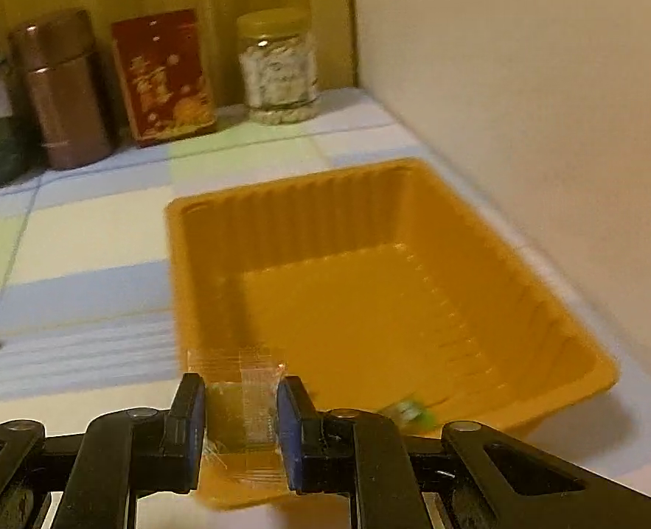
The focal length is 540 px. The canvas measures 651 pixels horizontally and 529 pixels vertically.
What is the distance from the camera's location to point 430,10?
536 millimetres

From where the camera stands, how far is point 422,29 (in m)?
0.57

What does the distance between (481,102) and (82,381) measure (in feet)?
1.37

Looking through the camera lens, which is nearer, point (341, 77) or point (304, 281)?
point (304, 281)

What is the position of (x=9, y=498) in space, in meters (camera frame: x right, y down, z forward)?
(-0.042, 0.032, 0.061)

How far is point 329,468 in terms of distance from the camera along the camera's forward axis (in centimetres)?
9.0

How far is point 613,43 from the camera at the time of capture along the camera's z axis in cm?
30.6

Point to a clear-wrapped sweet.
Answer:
[242,396]

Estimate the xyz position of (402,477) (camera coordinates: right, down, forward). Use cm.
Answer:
(1.2, 3.0, 7.4)

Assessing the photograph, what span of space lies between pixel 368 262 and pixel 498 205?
0.503 feet

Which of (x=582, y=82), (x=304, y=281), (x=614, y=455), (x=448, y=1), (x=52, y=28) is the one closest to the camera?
(x=614, y=455)

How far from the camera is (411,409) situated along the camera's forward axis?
30.7cm

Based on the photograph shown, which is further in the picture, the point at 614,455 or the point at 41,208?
the point at 41,208

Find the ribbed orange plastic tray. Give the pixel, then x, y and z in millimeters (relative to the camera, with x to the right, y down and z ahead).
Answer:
(389,306), at (47, 31, 404)

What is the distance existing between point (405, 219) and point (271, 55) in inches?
12.54

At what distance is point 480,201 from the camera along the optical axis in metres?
0.53

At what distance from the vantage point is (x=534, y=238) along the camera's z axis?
45.4cm

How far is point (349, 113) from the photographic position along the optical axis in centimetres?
71.6

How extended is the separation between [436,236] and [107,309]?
264 millimetres
